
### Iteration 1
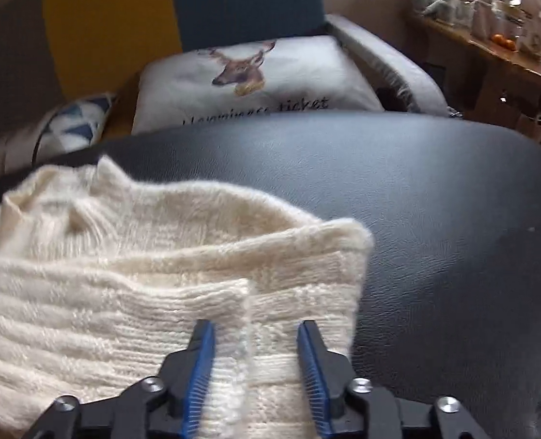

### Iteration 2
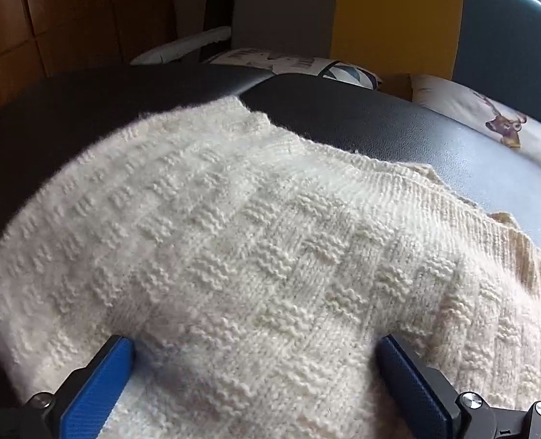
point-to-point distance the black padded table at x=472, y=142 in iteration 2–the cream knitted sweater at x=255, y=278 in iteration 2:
29.0 cm.
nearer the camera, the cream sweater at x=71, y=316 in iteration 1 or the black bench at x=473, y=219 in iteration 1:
The cream sweater.
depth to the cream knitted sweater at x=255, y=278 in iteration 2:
11.2 cm.
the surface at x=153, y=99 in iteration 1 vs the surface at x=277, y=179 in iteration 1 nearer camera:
The surface at x=277, y=179 in iteration 1.
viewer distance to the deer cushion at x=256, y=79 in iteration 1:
52.5 cm.
